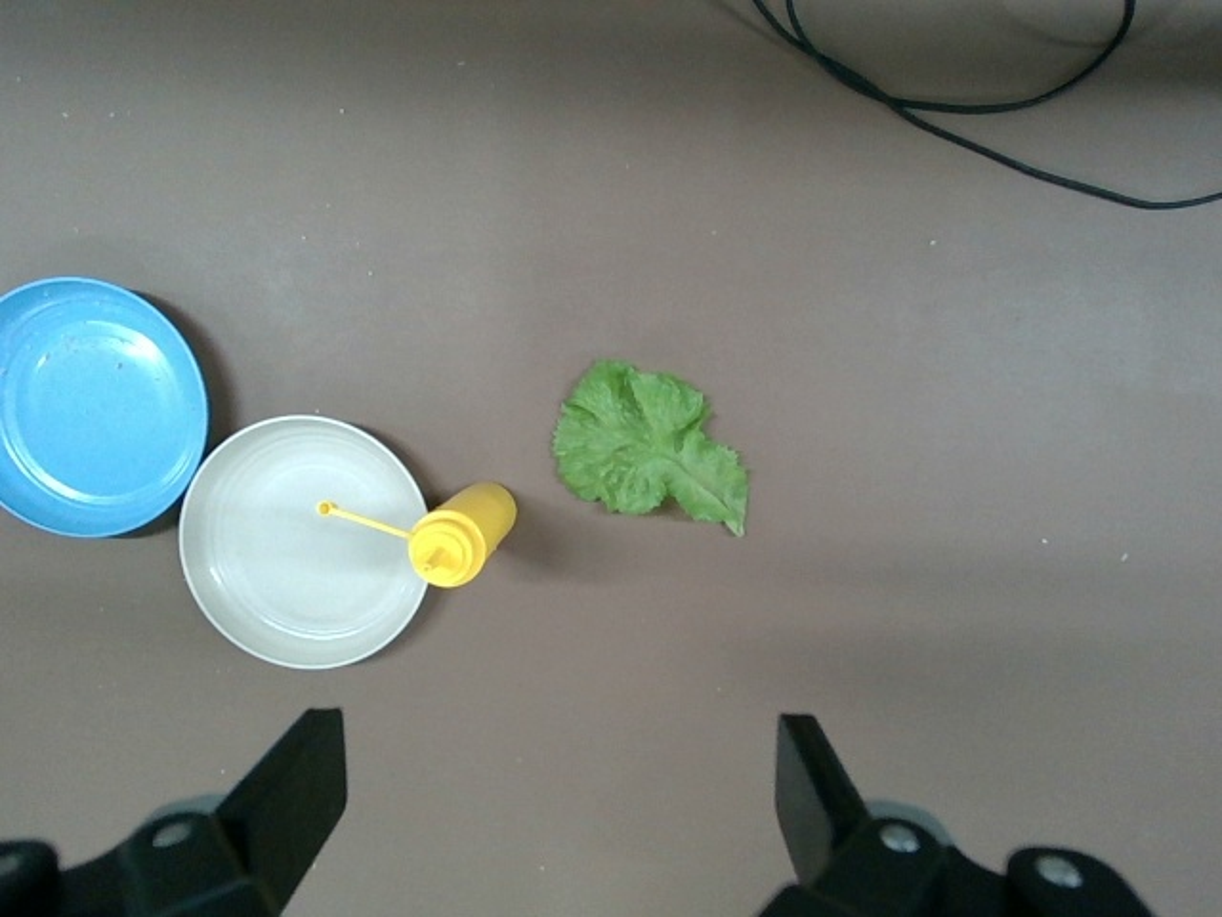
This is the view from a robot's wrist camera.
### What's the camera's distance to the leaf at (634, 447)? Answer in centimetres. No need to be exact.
About 56 cm.

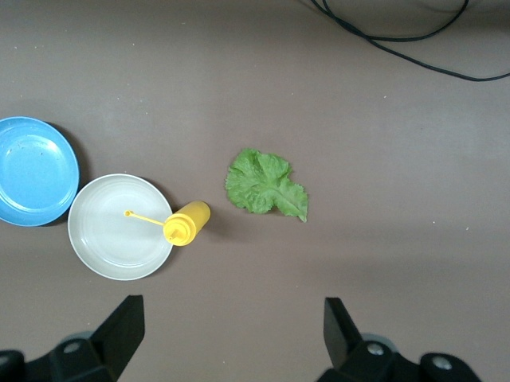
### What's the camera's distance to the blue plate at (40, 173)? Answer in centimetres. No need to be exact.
About 56 cm.

